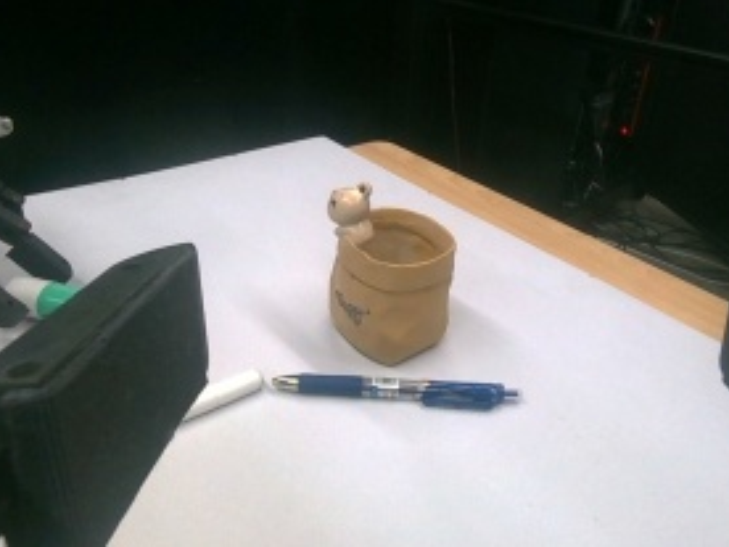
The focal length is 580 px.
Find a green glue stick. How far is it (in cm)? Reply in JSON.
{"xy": [43, 294], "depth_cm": 37.1}
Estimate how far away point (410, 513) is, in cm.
28.0
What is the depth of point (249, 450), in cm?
30.5
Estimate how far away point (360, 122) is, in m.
1.560
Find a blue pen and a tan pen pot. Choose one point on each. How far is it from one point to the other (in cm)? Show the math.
Blue pen: pixel (471, 395), depth ≈ 34.3 cm
Tan pen pot: pixel (392, 273), depth ≈ 33.6 cm
Gap across the image ≈ 8.7 cm
Depth gap = 34.3 − 33.6 = 0.7 cm
Straight-line distance = √(gap across the image² + depth gap²) = √(8.7² + 0.7²) = 8.7 cm
